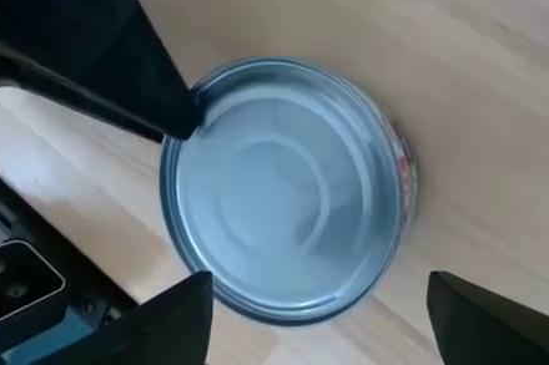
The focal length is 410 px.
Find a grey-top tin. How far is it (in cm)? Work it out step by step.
Pixel: (283, 197)
Opposite edges: (226, 303), (339, 77)
Size in pixels = √((339 − 226)² + (303 − 77)²) = 253 px
Actual size ≈ 8.4 cm
Distance from the camera = focal length × actual size ÷ size in pixels = 410 × 8.4 ÷ 253 = 13.6 cm
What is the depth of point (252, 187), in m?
0.133
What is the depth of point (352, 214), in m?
0.123
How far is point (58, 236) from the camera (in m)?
0.236
